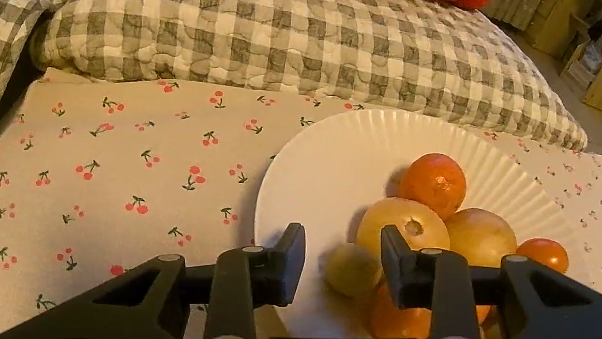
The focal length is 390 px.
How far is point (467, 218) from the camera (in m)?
0.21
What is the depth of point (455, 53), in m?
0.36
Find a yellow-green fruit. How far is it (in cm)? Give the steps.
Pixel: (352, 270)
Edges: (327, 258), (377, 283)
Size in pixels = √((377 − 327)² + (283 − 258)²) = 56 px
Actual size ≈ 2.6 cm
Depth = focal length × actual size ÷ size in pixels = 390 × 2.6 ÷ 56 = 18.1 cm
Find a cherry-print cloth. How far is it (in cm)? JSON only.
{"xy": [96, 179], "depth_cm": 19.9}
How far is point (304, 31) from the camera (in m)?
0.30
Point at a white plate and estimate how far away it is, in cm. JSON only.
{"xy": [341, 163], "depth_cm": 23.3}
